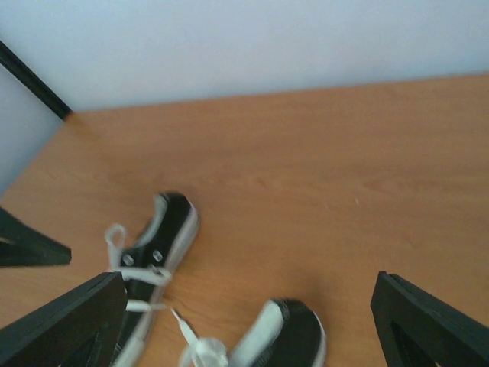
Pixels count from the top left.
Input: For a narrow frame that holds only half the photo, left or right, which half should go in so the shoe at (147, 264) is excluded?
Output: Right.
Input: In a sideways sweep starting at the far left edge of the camera view, does the gripper line up with the shoe at (147, 264) after or before its current spot?
Output: Before.
